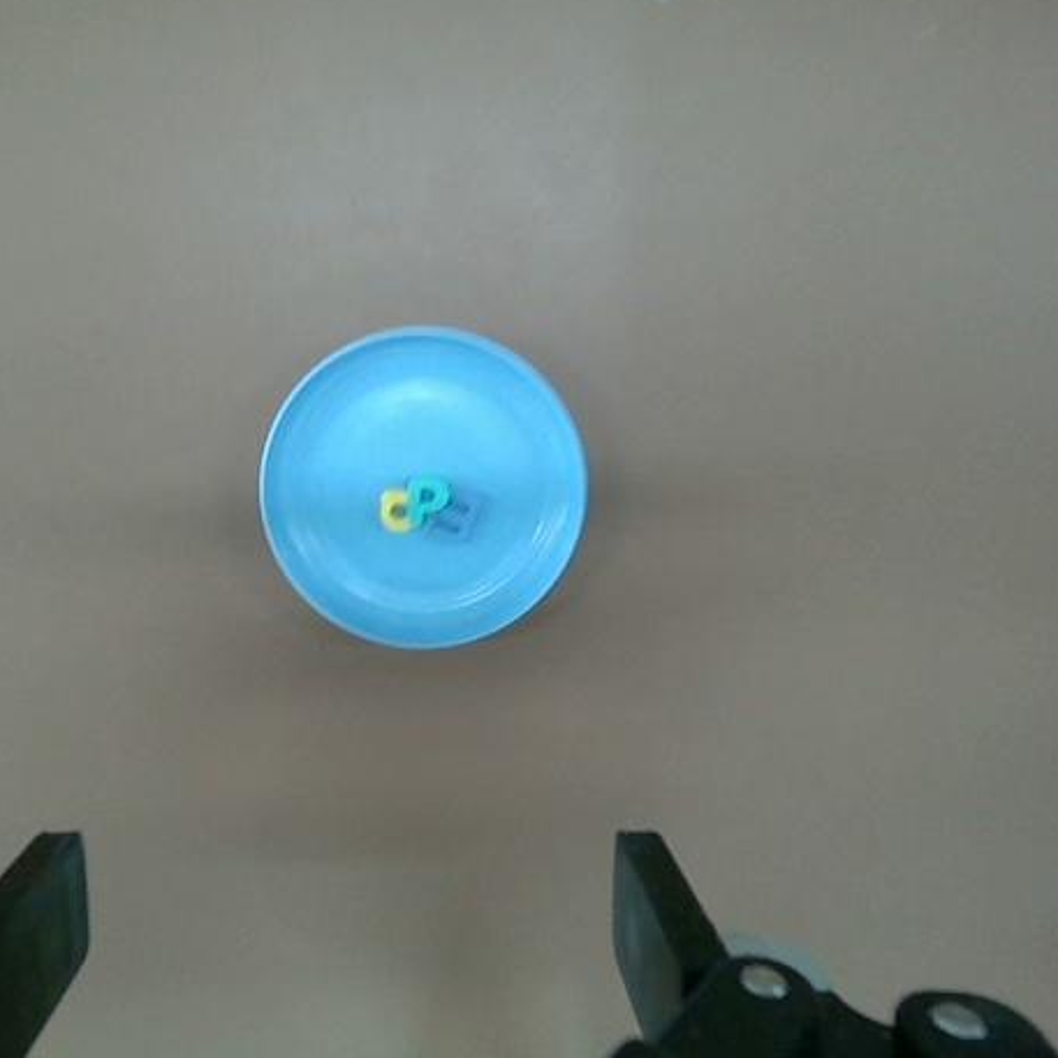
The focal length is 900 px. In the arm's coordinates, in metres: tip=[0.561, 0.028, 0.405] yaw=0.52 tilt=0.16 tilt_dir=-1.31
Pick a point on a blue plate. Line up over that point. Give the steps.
Blue plate: at (420, 473)
Where the gripper would land: (420, 454)
Offset right in the image ≈ 0.000 m
Offset up in the image ≈ -0.013 m
Image right, in the arm's axes = (cos(yaw), sin(yaw)) = (cos(0.52), sin(0.52)) = (0.868, 0.497)
Image up, in the arm's axes = (-sin(yaw), cos(yaw)) = (-0.497, 0.868)
Move = offset right × image right + offset up × image up = 0.000 × (0.868, 0.497) + (-0.013) × (-0.497, 0.868) = (0.006, -0.011) m
Target = tip + move = (0.561, 0.028) + (0.006, -0.011) = (0.567, 0.017) m
Length of the move = √(0.006² + (-0.011)²) = 0.013 m
Lined up to begin with (within 0.02 m)? 0.013 < 0.02, so yes
